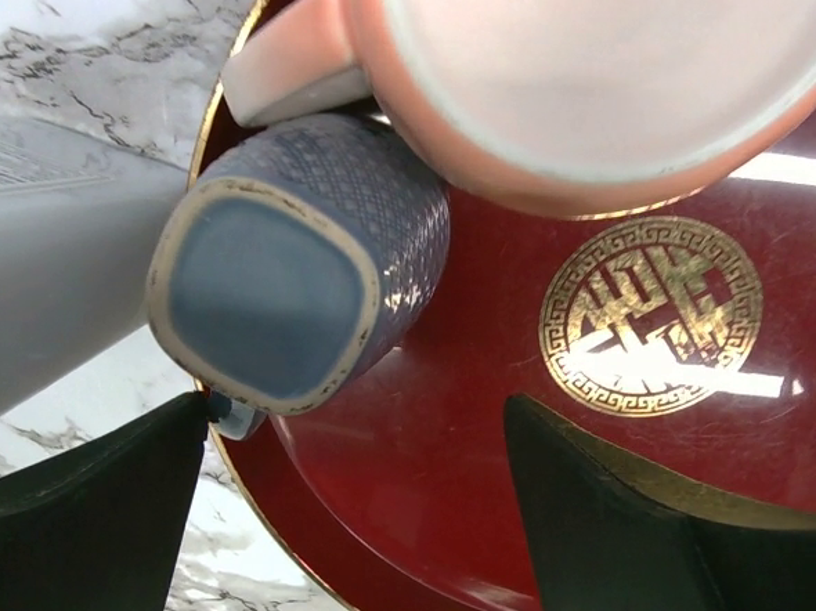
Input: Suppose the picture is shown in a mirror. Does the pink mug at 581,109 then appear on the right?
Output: No.
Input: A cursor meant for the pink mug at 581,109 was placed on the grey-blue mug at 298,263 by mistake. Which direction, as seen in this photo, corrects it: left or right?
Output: Right.
